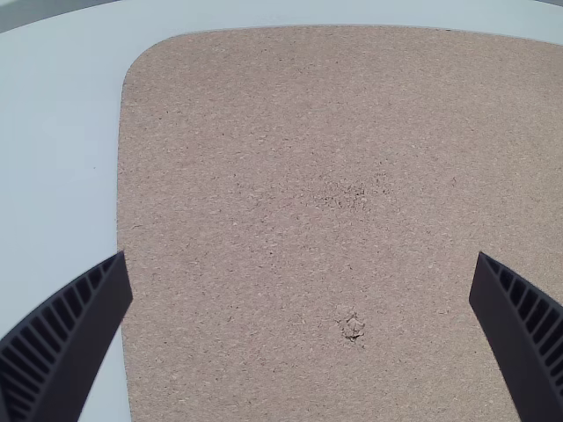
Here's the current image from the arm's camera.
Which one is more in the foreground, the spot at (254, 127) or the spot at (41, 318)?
spot at (41, 318)
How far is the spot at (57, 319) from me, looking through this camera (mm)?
92
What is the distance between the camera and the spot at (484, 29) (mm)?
313
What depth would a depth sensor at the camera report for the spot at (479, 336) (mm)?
248
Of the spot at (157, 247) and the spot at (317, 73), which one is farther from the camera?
spot at (317, 73)
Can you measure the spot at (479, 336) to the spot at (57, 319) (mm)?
223
